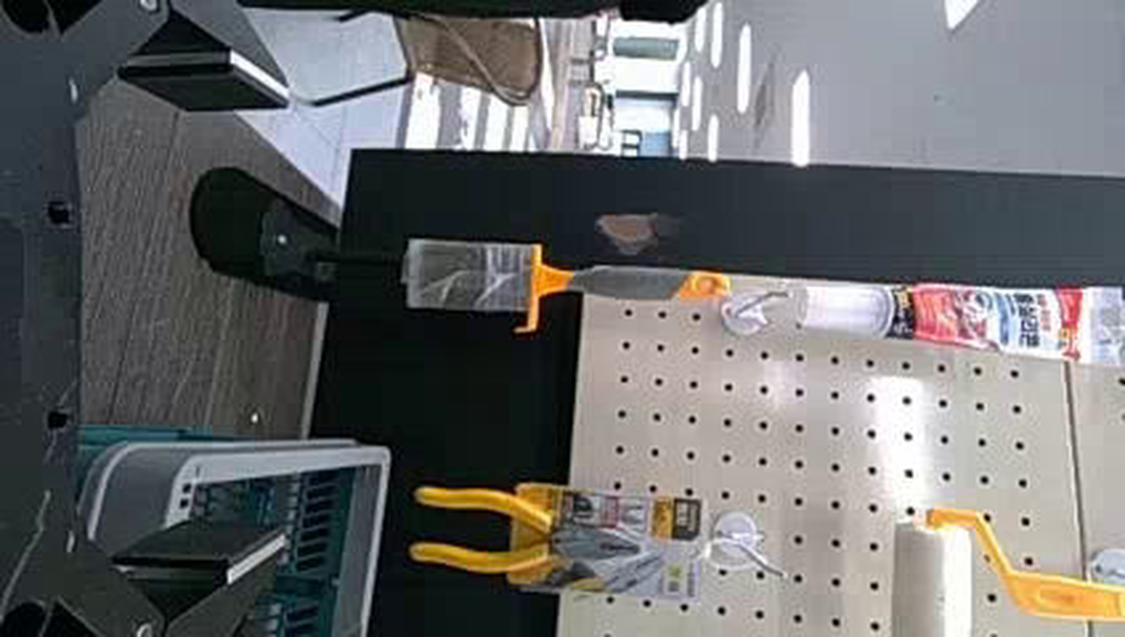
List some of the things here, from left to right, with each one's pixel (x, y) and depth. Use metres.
1. teal plastic basket: [314, 508]; 0.383 m
2. gray plastic crate: [327, 497]; 0.381 m
3. brown chair: [502, 59]; 1.729 m
4. yellow-handled pliers: [561, 542]; 0.399 m
5. clear suction hook: [736, 540]; 0.455 m
6. clear suction hook: [744, 314]; 0.493 m
7. white pegboard: [826, 444]; 0.468 m
8. paint roller: [932, 561]; 0.352 m
9. silicone sealant tube: [1054, 325]; 0.387 m

